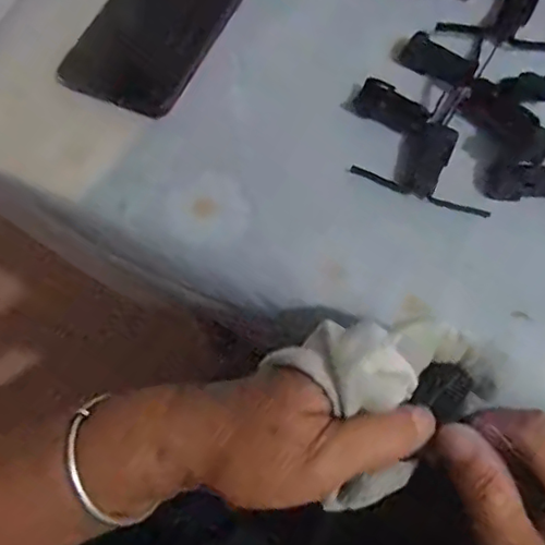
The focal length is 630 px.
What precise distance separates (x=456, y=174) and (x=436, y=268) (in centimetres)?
6.2

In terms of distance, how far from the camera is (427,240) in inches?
14.07

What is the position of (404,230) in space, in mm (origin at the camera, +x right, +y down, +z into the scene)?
(78, -25, 361)

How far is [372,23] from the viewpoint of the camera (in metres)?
0.41

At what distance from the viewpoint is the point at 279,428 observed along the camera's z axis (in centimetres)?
23.5

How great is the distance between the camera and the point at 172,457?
0.25 metres

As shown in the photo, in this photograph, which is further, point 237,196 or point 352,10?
point 352,10

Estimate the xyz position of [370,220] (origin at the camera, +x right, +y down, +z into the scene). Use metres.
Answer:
(0.058, -0.030, 0.365)

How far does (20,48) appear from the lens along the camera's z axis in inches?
16.50

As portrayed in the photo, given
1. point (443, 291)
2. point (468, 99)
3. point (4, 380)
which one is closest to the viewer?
point (4, 380)

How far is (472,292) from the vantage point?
0.34 m

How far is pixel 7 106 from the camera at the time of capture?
15.37 inches

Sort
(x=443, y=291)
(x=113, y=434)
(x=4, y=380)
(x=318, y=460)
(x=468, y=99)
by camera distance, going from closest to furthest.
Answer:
1. (x=318, y=460)
2. (x=113, y=434)
3. (x=4, y=380)
4. (x=443, y=291)
5. (x=468, y=99)

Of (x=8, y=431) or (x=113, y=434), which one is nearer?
(x=113, y=434)

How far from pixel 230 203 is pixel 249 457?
17.6cm

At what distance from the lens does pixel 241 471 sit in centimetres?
23.6

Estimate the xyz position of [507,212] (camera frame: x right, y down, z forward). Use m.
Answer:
(0.138, -0.035, 0.358)

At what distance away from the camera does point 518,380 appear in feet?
1.03

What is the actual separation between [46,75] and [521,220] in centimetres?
30.9

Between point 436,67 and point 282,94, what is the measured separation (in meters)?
0.10

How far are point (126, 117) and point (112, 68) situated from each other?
3.5 cm

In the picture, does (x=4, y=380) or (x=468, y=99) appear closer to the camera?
(x=4, y=380)

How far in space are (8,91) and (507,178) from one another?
1.011ft
